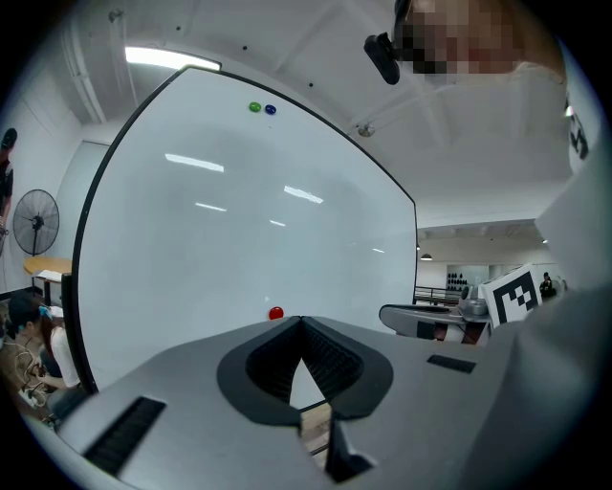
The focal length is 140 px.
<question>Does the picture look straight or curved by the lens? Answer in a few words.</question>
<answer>Curved, with strong fisheye distortion.</answer>
<question>What's the camera's distance to the spot at x=240, y=239 in inches? Just the number.</question>
<answer>9.3</answer>
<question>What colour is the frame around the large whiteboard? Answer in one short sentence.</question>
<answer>The frame around the whiteboard is black.</answer>
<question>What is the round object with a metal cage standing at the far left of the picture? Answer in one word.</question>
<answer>Fan</answer>
